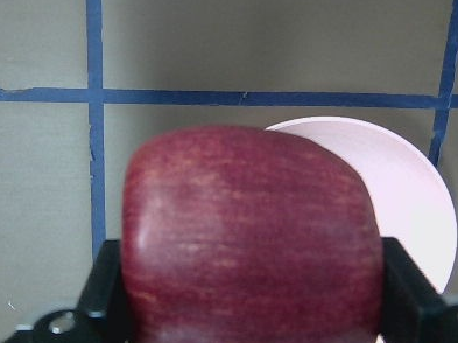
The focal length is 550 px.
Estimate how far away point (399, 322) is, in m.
0.129
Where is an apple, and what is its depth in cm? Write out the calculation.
Location: (251, 249)
Edge pixels: (122, 267), (381, 267)
Size in pixels = 381 − 122 = 259 px
Physical size ≈ 6.4 cm
Depth = focal length × physical size ÷ size in pixels = 550 × 6.4 ÷ 259 = 13.6 cm
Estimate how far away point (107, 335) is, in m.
0.120
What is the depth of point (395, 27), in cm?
36.6
